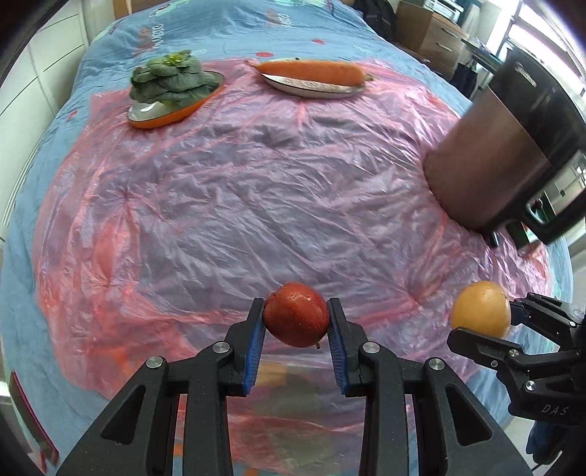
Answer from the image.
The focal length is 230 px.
Query: In a left-right flipped copy of this picture, which side would the yellow fruit at x=481, y=308 be on relative to the red pomegranate, right or left?
1) right 2) left
Result: 2) left
Query: If a box is put right beside the red pomegranate on its left-hand side in the picture, is it horizontally closer to the yellow fruit at x=481, y=308 than the red pomegranate is?
1) yes 2) no
Result: 2) no
